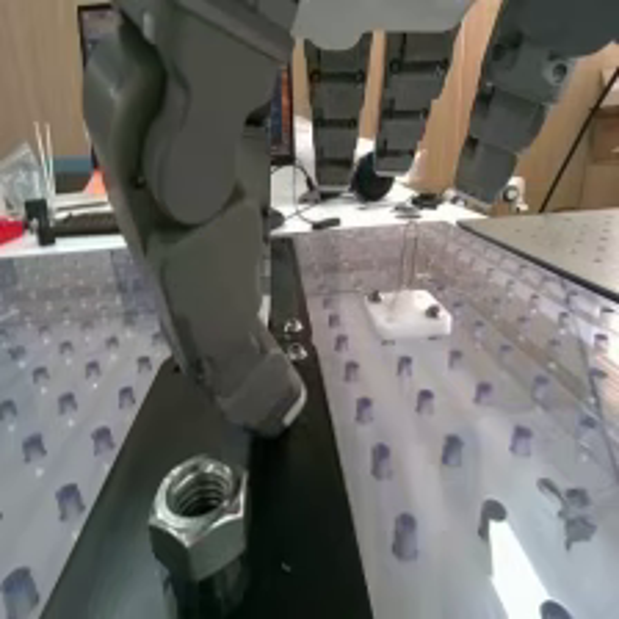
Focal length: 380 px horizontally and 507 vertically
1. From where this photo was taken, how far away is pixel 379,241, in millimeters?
Depth: 360 mm.
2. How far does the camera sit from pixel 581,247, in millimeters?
Roughly 319 mm.
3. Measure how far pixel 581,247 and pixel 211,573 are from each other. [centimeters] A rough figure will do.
Around 36 cm.
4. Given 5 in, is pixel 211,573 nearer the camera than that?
Yes.
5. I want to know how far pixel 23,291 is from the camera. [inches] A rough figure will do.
11 in, roughly.
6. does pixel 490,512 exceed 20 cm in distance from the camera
No.
